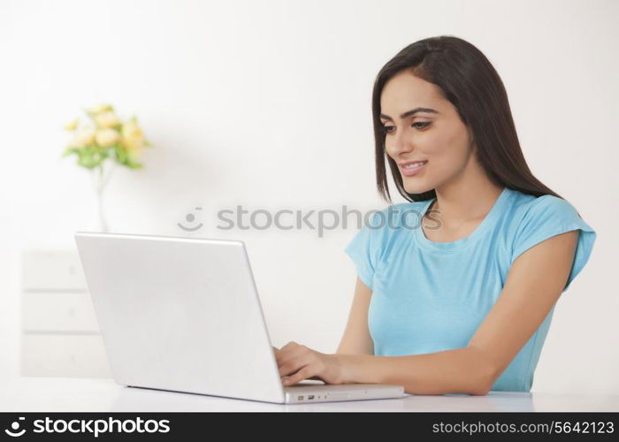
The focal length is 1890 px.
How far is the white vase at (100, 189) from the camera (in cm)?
613.8
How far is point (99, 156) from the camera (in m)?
5.914
